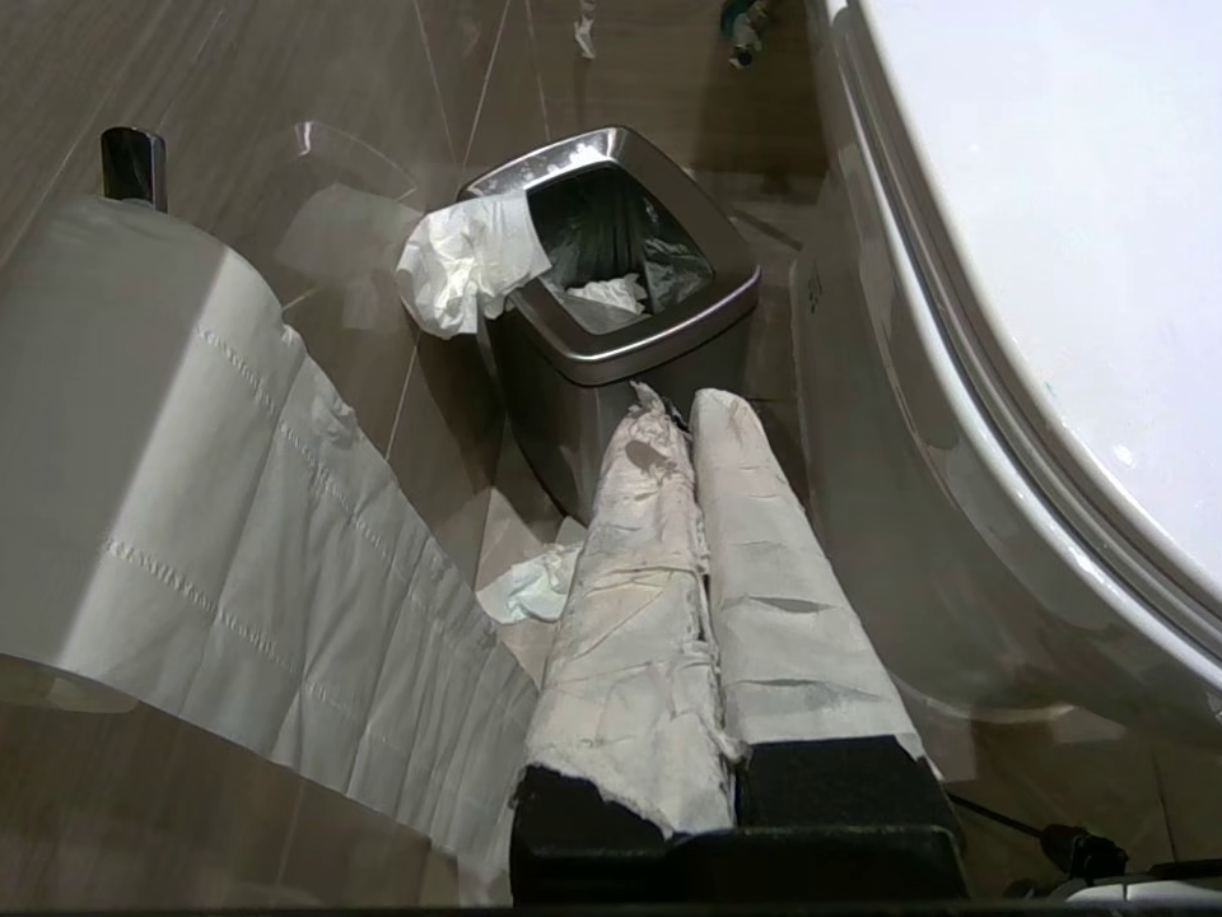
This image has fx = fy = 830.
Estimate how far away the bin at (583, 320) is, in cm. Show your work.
Physical size: about 22.1 cm
Endpoints: (492, 371), (738, 235)
Size in the image = sqrt((738 - 492)^2 + (371 - 235)^2) = 281 px
Distance from the camera = focal length * physical size / size in the image = 830 * 22.1 / 281 = 65.3 cm
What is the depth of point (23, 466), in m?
0.156
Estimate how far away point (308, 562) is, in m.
0.235
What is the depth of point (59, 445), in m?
0.160
